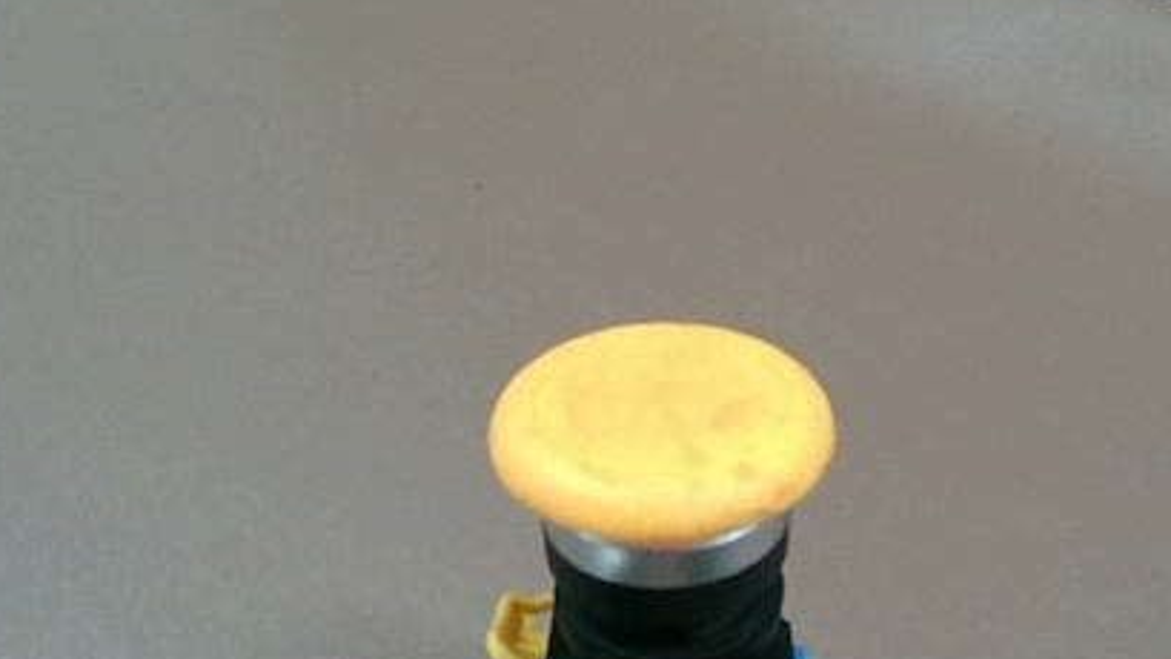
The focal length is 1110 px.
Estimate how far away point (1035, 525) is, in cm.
24.1
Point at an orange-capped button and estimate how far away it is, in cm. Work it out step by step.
Position in the image: (645, 436)
Edges: (491, 435), (834, 435)
Span in the image = 834 - 491 = 343 px
True span ≈ 3.8 cm
Depth = focal length · true span / span in the image = 1110 · 3.8 / 343 = 12.3 cm
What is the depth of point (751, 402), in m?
0.125
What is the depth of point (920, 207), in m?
0.309
